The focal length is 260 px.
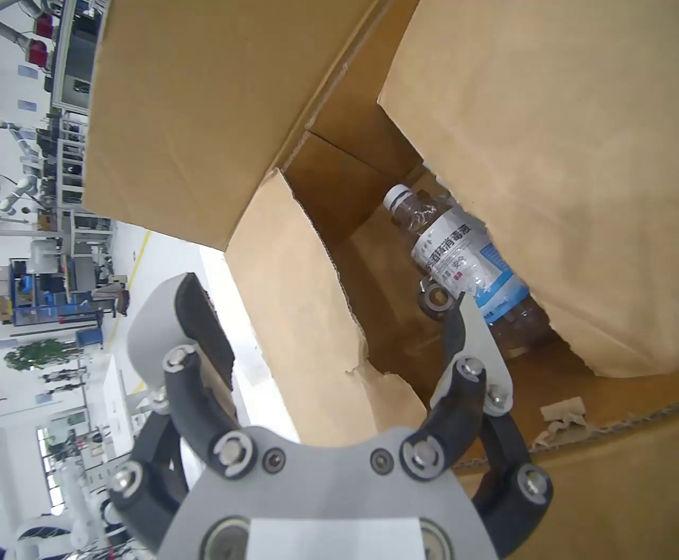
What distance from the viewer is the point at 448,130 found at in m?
0.151

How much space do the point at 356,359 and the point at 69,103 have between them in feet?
12.862

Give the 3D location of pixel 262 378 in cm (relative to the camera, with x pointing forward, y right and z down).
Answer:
(51.9, -14.1, 19.8)

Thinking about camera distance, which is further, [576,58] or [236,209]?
[236,209]

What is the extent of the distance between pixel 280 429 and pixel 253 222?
0.433m

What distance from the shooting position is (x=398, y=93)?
0.172 m

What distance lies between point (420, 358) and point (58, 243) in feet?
19.253

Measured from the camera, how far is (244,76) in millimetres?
153

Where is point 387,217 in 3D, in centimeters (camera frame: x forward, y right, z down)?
(31.2, 7.0, -8.0)

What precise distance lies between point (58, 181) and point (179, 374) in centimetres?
534.7

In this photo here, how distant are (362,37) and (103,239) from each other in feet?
18.658

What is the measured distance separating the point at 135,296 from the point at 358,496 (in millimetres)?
4299

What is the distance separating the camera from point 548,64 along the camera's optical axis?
10.1 cm

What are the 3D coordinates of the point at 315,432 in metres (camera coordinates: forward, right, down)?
(0.186, -0.011, 0.112)

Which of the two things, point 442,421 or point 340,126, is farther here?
point 340,126

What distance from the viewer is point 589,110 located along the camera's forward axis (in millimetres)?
95

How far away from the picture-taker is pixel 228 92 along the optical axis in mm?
158

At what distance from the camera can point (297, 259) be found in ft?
0.600

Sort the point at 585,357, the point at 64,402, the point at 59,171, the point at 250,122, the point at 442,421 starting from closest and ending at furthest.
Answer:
1. the point at 442,421
2. the point at 585,357
3. the point at 250,122
4. the point at 59,171
5. the point at 64,402

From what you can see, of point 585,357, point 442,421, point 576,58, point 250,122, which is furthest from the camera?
point 250,122

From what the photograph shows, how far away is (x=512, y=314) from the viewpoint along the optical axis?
0.187 metres

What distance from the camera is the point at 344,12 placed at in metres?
0.135

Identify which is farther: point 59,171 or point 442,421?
point 59,171
